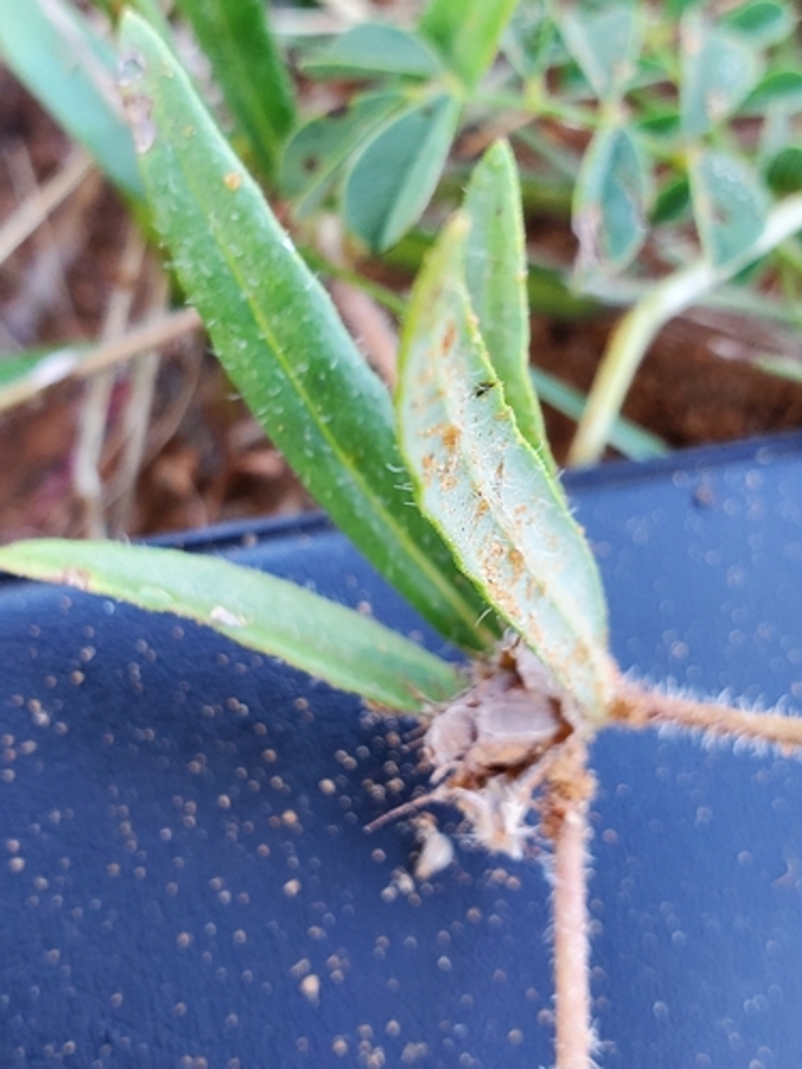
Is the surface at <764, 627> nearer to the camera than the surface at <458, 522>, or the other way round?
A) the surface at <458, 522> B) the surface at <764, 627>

A) the surface at <458, 522>

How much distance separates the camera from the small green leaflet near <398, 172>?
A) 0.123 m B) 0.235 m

A) 0.123 m

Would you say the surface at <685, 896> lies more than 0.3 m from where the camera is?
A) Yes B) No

B) No

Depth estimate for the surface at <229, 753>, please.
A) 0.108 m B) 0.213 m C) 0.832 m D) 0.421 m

A) 0.108 m

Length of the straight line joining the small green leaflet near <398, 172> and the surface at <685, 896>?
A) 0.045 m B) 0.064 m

B) 0.064 m

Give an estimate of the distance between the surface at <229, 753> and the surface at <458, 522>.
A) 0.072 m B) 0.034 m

B) 0.034 m

